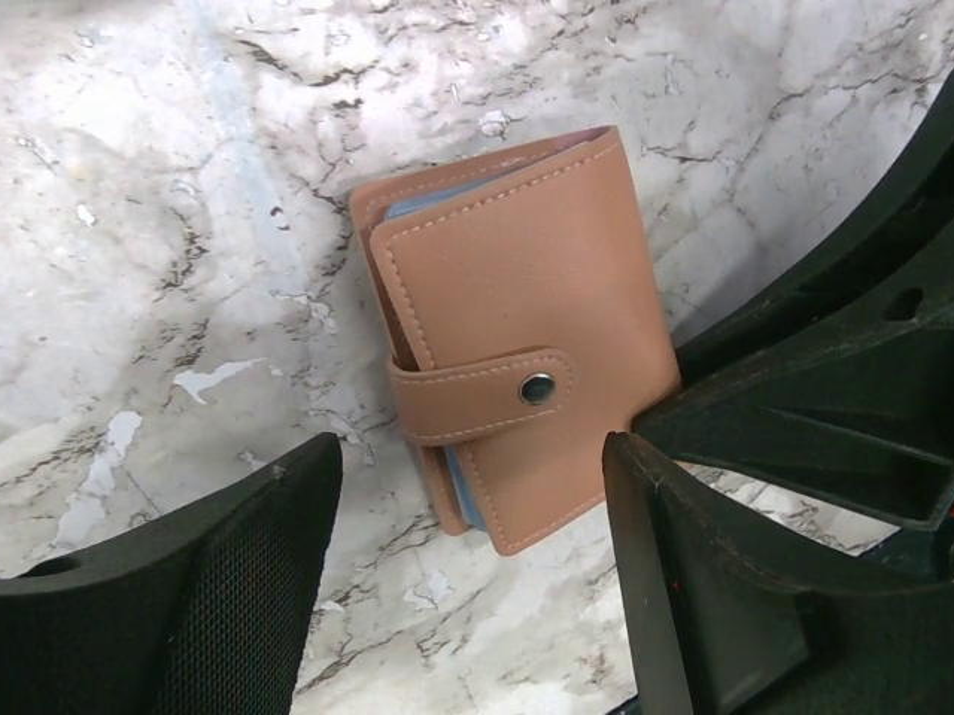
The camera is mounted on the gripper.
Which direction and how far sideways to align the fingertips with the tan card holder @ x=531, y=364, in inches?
Right by 0.6 inches
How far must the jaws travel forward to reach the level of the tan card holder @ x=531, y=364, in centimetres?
2.6 centimetres
